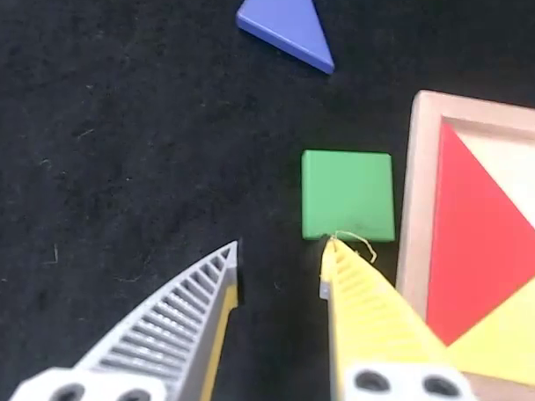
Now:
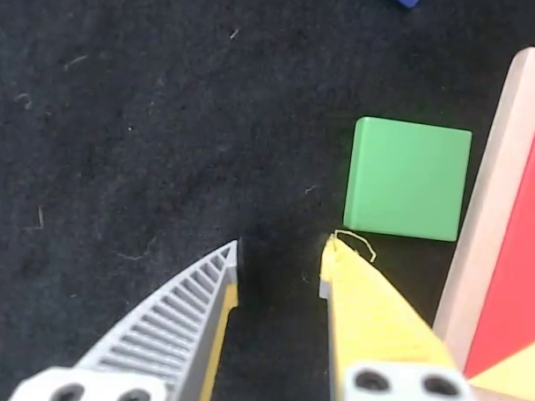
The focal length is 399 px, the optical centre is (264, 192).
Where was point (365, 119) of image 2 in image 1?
[308, 151]
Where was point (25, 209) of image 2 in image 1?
[43, 249]
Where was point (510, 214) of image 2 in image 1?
[432, 213]
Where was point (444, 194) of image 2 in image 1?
[376, 202]
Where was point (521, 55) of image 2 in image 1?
[416, 97]
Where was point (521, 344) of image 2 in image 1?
[465, 322]
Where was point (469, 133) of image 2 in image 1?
[388, 155]
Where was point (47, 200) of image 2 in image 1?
[61, 239]
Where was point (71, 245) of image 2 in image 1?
[80, 275]
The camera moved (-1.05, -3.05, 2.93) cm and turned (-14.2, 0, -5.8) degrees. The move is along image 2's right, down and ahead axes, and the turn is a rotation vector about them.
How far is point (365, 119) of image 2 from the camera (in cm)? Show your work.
Same point in image 1: (308, 151)
Lens distortion: small
With the camera's turn undone = (308, 151) rotated by (14.2, 0, 5.8) degrees = (320, 52)
Parallax in y = 52 − 119 = -67 px
Pixels from centre = 52 − 192 = -140 px
Depth = (focal length × move down − pixels from centre × move ahead) / parallax = (399 × (-3.05) − (-140) × 2.93) / (-67) = (-1216.95 − (-410.2)) / (-67) = -806.75 / (-67) = 12.0 cm
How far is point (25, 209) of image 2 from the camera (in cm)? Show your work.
Same point in image 1: (43, 249)
Lens distortion: small
With the camera's turn undone = (43, 249) rotated by (14.2, 0, 5.8) degrees = (43, 127)
Parallax in y = 127 − 209 = -82 px
Pixels from centre = 127 − 192 = -65 px
Depth = (focal length × move down − pixels from centre × move ahead) / parallax = (399 × (-3.05) − (-65) × 2.93) / (-82) = (-1216.95 − (-190.45)) / (-82) = -1026.5 / (-82) = 12.5 cm
